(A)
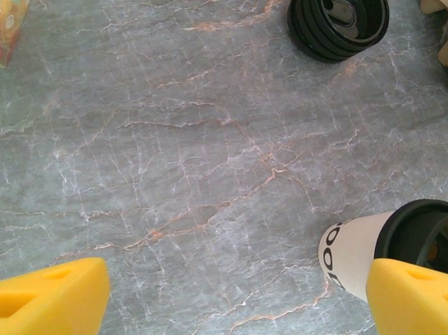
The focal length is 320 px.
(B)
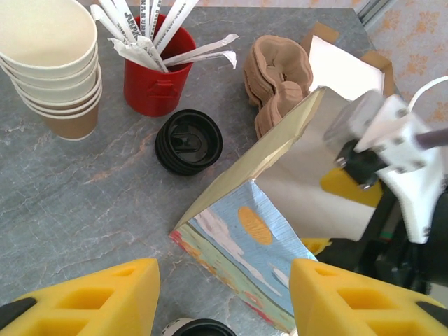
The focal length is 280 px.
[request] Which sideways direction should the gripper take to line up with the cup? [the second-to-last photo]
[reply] right
